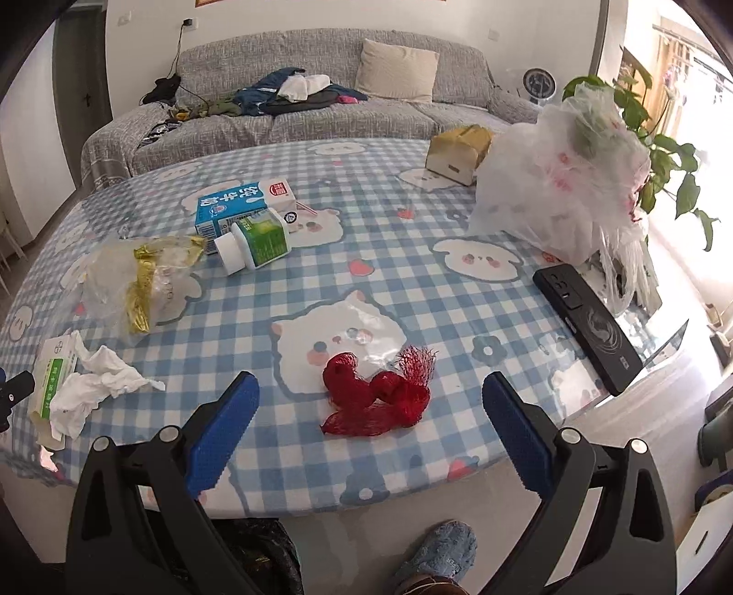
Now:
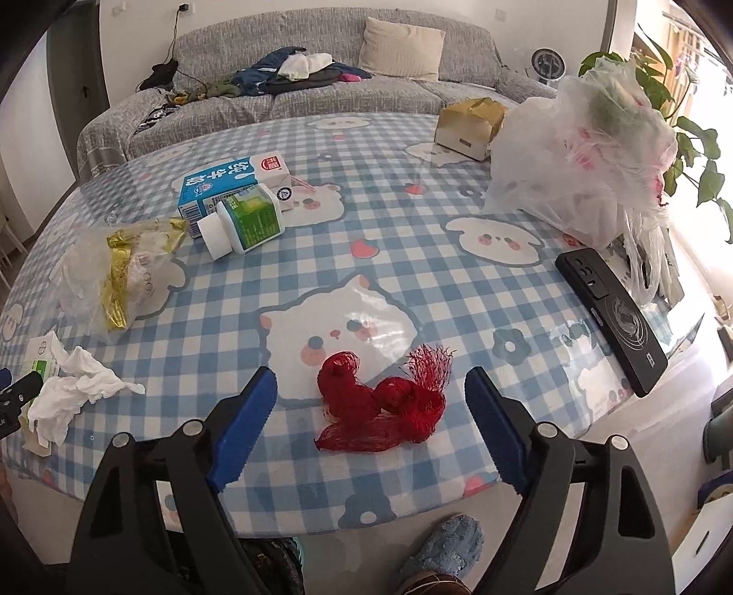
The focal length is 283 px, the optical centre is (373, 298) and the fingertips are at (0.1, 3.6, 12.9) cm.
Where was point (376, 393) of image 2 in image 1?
[372, 386]
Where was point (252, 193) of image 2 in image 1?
[263, 216]
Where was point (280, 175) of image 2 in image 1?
[287, 200]
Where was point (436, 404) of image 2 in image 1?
[422, 396]
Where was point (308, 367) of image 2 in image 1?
[313, 367]
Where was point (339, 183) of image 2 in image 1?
[338, 208]
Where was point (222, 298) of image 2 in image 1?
[236, 308]
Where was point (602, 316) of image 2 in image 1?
[575, 325]
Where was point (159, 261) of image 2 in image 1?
[180, 274]
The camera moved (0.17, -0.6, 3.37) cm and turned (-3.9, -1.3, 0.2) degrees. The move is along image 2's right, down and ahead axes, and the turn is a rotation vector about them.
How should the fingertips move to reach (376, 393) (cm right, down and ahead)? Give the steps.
Same point in image 1: (372, 386)
Lens distortion: small
With the camera's turn undone = (372, 386) rotated by (3.9, 1.3, -0.2) degrees = (379, 365)
Disparity in y = 365 − 393 = -28 px
Pixels from centre = 365 − 298 = 67 px
Depth = (focal length × move down − pixels from centre × move ahead) ÷ disparity = (283 × (-0.6) − 67 × 3.37) ÷ (-28) = (-169.8 − 225.79) ÷ (-28) = -395.59 ÷ (-28) = 14.1 cm
Right of the camera ≈ 0.2 cm
Down from the camera ≈ 4.9 cm
From the fingertips = (right, down, depth) − fingertips = (0.2, 4.9, 14.1) − (0.1, 3.6, 12.9) = (0.1, 1.3, 1.2) cm
Between the fingers? maybe
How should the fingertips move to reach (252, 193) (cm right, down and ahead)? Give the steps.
Same point in image 1: (263, 216)
Lens distortion: too large to triangulate
Estimated depth ≈ 20.5 cm
Right of the camera ≈ -9.9 cm
Down from the camera ≈ -8.6 cm
From the fingertips = (right, down, depth) − fingertips = (-9.9, -8.6, 20.5) − (0.1, 3.6, 12.9) = (-10.0, -12.2, 7.6) cm
Between the fingers? no
